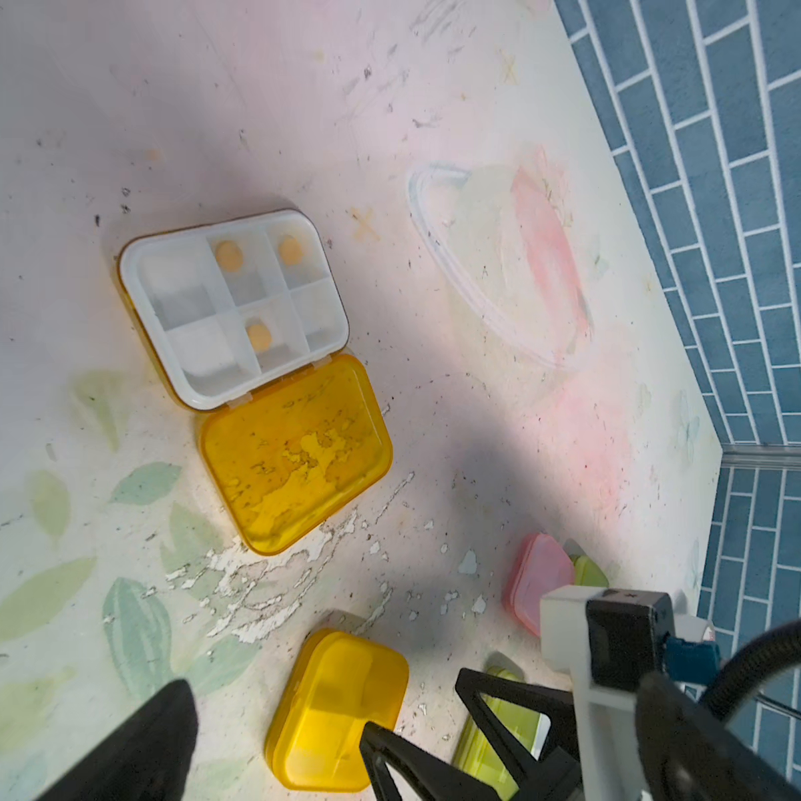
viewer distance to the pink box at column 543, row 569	0.379 metres
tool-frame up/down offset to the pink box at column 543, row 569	down 0.182 metres
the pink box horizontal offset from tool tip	right 0.109 metres
